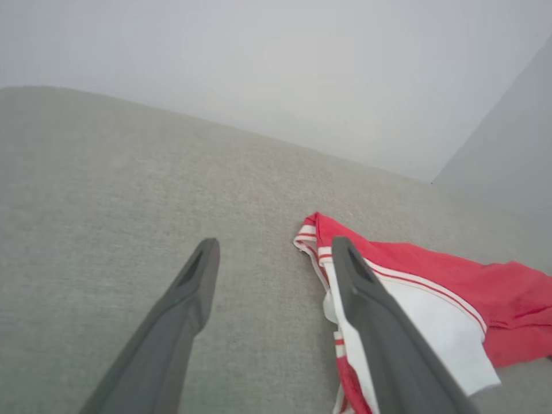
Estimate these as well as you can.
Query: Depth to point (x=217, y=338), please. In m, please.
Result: approximately 0.189 metres
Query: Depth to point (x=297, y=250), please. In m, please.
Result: approximately 0.263 metres
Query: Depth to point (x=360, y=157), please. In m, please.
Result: approximately 0.701 metres
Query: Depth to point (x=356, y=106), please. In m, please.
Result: approximately 0.614 metres
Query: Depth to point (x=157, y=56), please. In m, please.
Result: approximately 0.519 metres
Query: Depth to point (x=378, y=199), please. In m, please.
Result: approximately 0.381 metres
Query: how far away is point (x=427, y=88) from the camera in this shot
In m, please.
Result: approximately 0.596 metres
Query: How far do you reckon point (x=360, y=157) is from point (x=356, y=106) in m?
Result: approximately 0.135 metres
